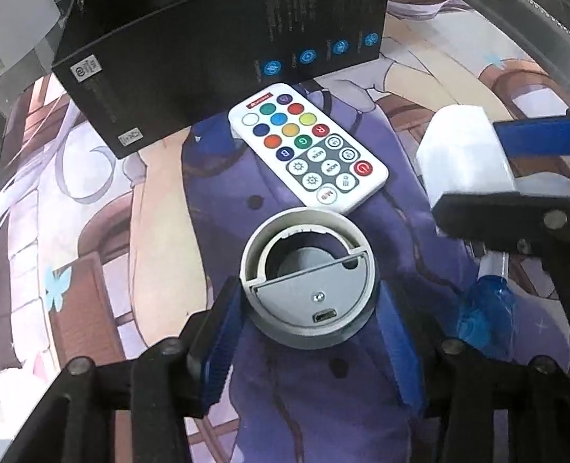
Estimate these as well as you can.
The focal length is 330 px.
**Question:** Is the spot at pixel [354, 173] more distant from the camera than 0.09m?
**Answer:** yes

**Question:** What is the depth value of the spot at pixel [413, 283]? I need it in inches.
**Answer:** 5.0in from the camera.

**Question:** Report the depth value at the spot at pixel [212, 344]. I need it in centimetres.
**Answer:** About 8.2cm.

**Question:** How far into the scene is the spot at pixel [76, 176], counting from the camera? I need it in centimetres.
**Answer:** That's 16.4cm.

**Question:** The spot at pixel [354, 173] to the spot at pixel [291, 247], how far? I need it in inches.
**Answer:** I get 1.8in.

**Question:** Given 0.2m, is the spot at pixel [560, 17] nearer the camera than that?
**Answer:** no

